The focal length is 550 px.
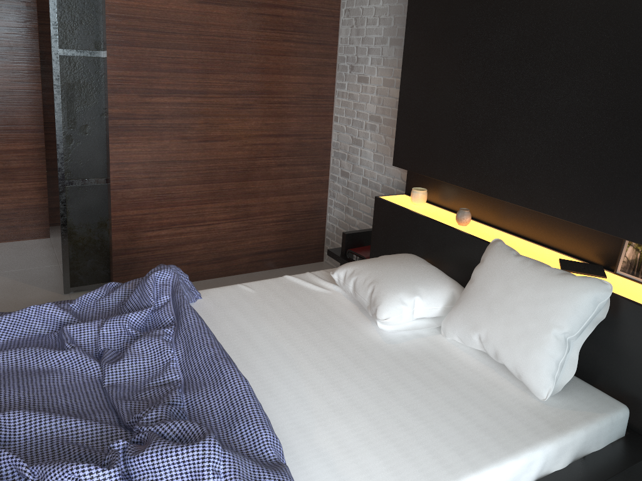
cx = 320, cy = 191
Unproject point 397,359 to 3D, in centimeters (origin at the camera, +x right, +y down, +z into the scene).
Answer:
(28, 62, 204)

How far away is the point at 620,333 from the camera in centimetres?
190

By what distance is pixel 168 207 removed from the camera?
11.4 ft

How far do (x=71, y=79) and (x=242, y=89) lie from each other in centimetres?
100

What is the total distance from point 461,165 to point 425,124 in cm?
32

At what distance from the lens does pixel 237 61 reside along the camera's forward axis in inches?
137

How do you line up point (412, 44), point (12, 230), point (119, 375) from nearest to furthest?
point (119, 375)
point (412, 44)
point (12, 230)

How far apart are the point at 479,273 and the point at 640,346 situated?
22.9 inches

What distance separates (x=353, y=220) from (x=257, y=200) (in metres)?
0.67

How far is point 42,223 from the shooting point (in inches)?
168

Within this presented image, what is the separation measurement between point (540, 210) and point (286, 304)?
1.14m

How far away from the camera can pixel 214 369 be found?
1617 millimetres

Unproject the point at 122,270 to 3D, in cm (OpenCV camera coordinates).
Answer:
(-122, 49, 341)

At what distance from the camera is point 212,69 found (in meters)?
3.40

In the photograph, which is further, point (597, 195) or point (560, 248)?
point (560, 248)

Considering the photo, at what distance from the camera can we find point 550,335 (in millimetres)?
1853

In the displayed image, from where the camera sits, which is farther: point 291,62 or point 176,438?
point 291,62

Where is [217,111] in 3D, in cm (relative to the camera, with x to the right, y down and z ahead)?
(-65, -50, 348)

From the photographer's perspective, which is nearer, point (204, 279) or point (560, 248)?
point (560, 248)

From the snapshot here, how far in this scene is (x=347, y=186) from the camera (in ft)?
12.6

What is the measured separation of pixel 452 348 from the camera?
215cm

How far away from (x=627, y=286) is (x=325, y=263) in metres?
2.40

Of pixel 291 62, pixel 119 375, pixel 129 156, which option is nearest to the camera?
pixel 119 375
